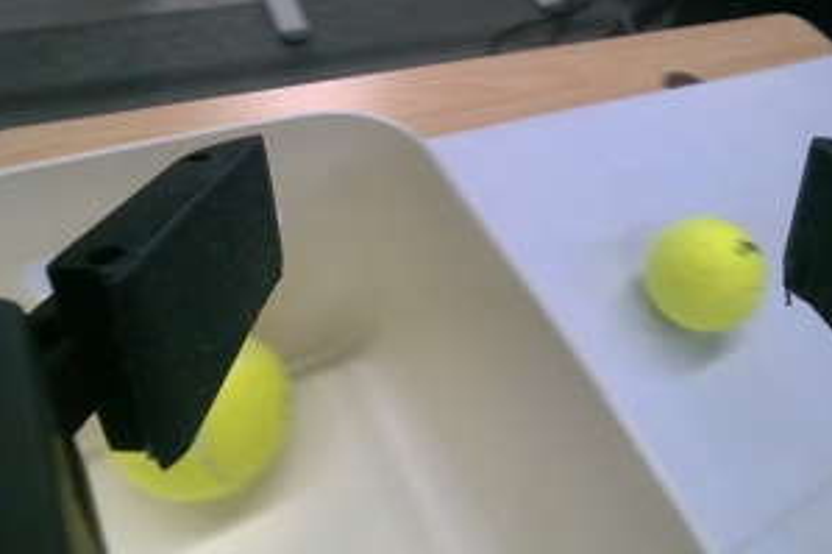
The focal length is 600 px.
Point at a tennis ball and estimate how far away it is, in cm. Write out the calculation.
Location: (705, 263)
Edges: (646, 274), (766, 274)
Span in the image = 766 − 646 = 120 px
Actual span ≈ 6.3 cm
Distance = focal length × actual span / span in the image = 600 × 6.3 / 120 = 31.5 cm
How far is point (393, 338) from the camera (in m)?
0.289
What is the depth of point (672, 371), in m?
0.336
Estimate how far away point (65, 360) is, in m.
0.061
